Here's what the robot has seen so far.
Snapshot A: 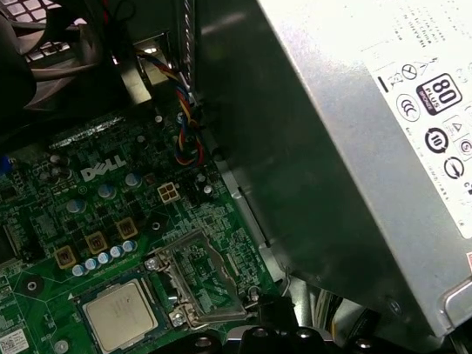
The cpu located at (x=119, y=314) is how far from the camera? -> 7.8 inches
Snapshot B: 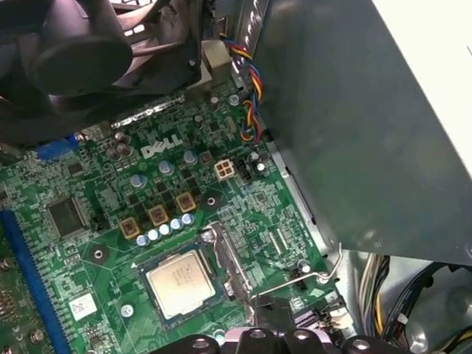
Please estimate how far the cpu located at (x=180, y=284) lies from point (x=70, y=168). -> 3.9 inches
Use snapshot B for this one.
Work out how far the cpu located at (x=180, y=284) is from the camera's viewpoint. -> 8.2 inches
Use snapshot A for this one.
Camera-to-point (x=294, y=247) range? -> 6.6 inches
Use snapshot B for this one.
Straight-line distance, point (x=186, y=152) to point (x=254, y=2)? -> 3.8 inches
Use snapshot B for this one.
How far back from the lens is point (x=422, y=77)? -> 3.7 inches
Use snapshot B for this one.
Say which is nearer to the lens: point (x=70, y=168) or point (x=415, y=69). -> point (x=415, y=69)
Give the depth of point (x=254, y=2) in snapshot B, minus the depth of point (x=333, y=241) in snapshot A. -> 2.3 inches
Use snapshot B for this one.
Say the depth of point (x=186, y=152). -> 8.7 inches
